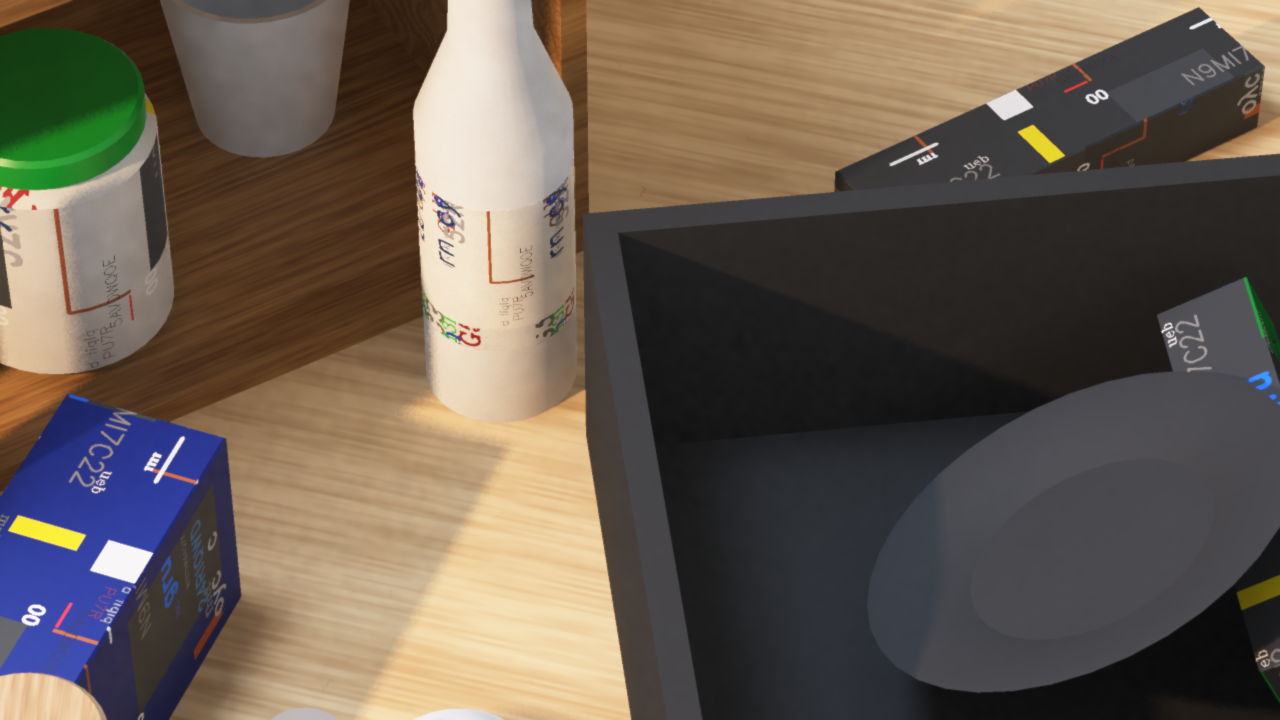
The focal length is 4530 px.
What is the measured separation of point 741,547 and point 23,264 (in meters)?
0.29

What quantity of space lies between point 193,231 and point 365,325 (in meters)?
0.09

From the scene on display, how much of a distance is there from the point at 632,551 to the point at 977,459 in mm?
161

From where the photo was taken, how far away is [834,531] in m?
1.73

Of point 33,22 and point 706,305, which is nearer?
point 706,305

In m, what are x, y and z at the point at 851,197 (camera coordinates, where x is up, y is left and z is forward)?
(0.061, -0.079, 1.694)

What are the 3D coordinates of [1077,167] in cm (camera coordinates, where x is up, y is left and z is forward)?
(7.8, -17.8, 184.1)

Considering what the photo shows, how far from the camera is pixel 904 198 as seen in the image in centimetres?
169.4

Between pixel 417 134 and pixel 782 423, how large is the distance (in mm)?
190

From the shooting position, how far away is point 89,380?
1.78 m

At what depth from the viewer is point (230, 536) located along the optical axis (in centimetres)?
168.5

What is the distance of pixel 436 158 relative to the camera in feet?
5.54

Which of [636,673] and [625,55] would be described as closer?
[636,673]

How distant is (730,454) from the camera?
1763 millimetres

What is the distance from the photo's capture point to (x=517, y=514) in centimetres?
174.5

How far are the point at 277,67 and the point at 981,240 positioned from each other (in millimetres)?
307

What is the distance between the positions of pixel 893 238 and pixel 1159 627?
0.704 feet

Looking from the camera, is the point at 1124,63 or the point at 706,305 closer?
the point at 706,305

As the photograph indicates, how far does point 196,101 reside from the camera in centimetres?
185.9

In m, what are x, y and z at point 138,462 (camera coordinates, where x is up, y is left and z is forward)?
(-0.037, 0.182, 1.643)

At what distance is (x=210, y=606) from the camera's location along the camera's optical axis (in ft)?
5.52
